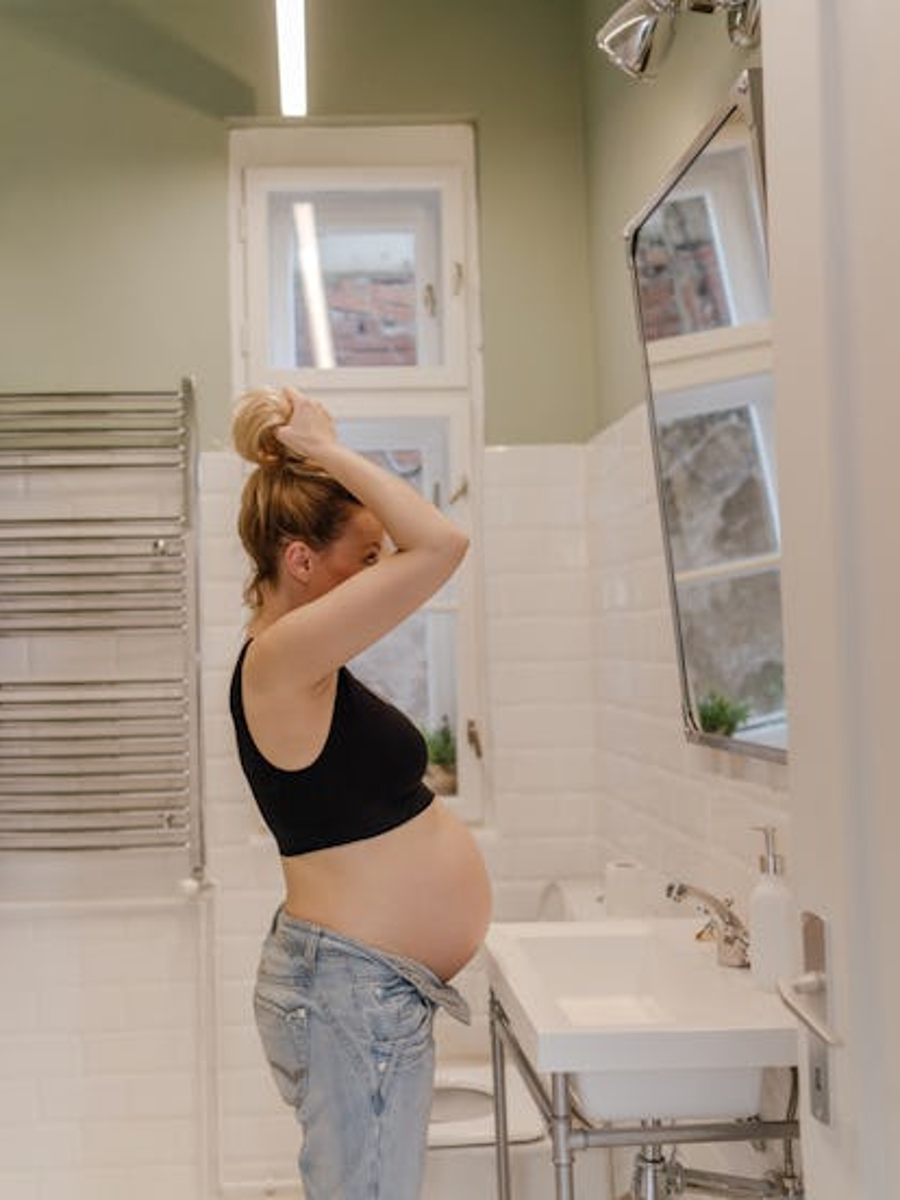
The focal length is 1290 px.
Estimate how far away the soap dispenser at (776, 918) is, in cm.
184.8
